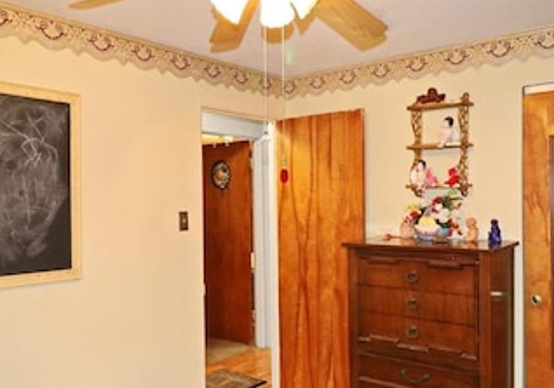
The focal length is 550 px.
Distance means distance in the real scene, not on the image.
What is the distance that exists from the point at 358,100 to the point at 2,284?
7.74 feet

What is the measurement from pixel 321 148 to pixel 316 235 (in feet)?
1.96

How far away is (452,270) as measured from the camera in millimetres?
2712

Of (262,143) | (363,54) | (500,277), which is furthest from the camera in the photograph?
(262,143)

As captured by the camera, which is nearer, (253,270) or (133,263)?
(133,263)

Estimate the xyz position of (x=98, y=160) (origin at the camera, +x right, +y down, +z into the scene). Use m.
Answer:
(-0.93, -0.17, 2.95)

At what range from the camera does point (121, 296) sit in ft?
9.93

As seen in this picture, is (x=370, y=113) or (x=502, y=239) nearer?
(x=502, y=239)

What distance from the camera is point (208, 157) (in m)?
5.73

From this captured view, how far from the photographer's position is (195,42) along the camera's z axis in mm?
3252

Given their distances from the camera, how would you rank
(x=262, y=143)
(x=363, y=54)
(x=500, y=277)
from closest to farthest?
(x=500, y=277), (x=363, y=54), (x=262, y=143)

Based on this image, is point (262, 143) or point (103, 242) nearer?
point (103, 242)

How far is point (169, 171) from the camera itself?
329 centimetres

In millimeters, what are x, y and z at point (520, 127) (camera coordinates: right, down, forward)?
(1347, -361, 2978)

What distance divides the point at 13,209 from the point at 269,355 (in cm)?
303

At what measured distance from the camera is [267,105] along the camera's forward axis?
3995 mm

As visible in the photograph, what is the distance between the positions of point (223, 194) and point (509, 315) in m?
3.25

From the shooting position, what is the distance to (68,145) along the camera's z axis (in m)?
2.82

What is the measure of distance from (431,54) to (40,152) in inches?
88.6

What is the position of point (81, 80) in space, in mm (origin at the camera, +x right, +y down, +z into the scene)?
(-999, -573, 2916)

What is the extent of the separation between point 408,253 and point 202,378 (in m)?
1.55

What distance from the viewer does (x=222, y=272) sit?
5.55 metres

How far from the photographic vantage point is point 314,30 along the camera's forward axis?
2983 mm
